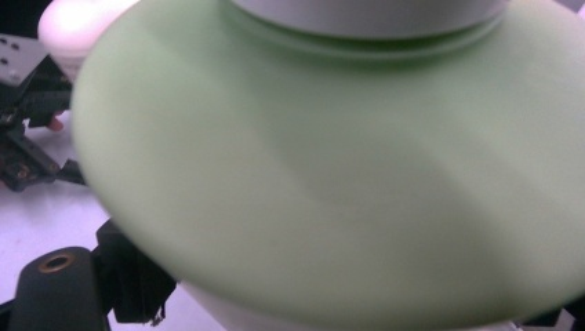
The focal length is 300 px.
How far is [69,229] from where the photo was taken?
27.1 cm

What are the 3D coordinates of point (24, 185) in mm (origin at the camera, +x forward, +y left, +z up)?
(249, 224, -16)

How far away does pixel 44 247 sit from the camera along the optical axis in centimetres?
26.1

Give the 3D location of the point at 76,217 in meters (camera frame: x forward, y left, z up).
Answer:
(0.277, 0.200, -0.048)

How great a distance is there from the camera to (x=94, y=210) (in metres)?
0.282

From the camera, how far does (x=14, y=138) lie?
0.817 ft

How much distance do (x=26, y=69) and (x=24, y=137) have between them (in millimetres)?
57

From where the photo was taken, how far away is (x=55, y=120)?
0.315 m

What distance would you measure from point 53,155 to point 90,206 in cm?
8.6

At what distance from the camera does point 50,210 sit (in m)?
0.283

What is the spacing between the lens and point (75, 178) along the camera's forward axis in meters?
0.269

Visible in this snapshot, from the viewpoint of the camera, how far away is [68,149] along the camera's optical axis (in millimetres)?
321

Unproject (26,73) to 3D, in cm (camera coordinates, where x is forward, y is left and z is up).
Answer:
(24.5, 21.8, 7.6)

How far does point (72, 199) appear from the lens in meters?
0.290
